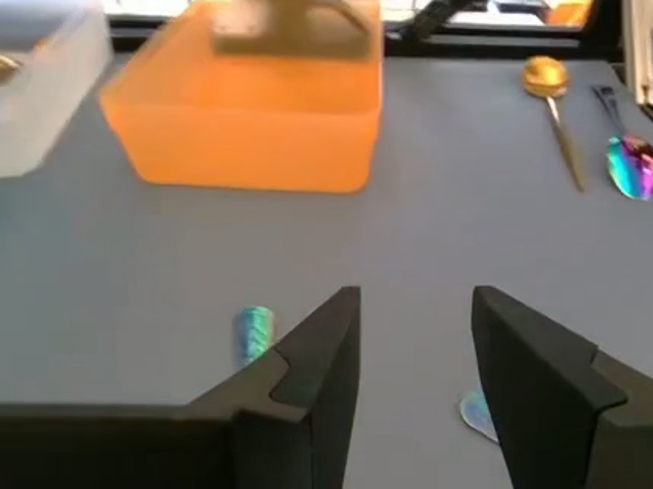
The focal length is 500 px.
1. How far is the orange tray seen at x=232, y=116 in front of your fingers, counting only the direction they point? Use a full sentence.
Looking down the gripper's axis, the fingertips are behind the orange tray by 21.8 cm.
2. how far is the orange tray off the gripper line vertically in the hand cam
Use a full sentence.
Viewed through the wrist-mounted camera, the orange tray is displaced vertically from the gripper's boresight by 1.1 cm up.
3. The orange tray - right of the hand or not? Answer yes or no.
no
